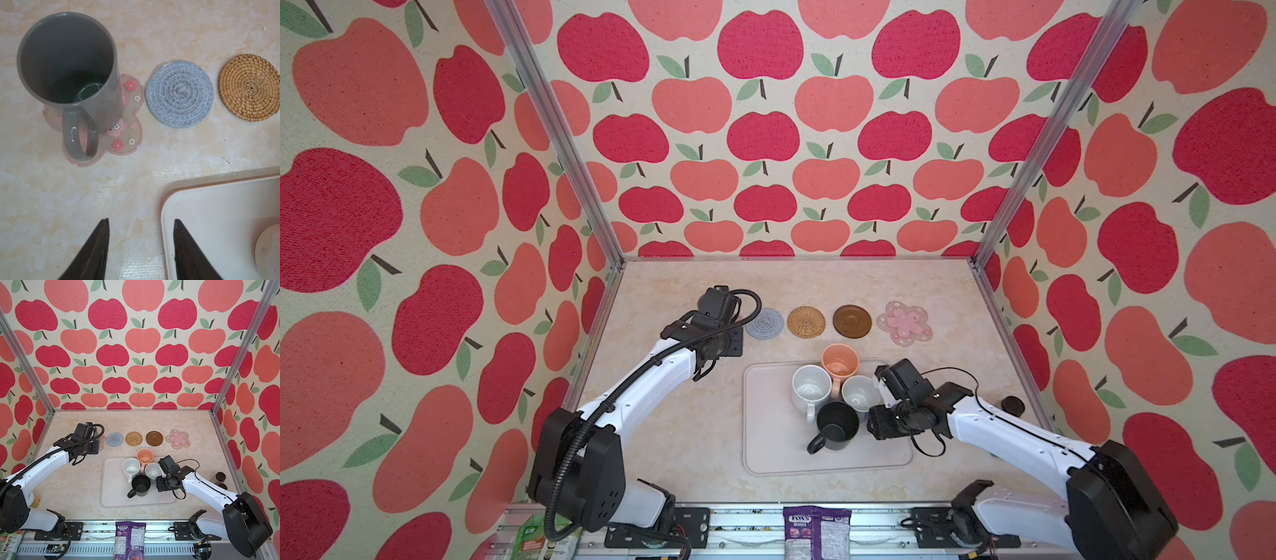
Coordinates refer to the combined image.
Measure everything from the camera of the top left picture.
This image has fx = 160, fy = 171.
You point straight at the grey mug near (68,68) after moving 8.7 cm to the left and 7.3 cm up.
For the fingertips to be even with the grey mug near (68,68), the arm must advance 13.8 cm.
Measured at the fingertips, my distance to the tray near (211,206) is 16.9 cm.
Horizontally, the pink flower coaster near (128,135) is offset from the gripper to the left.
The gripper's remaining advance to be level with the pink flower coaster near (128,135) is 15.1 cm.
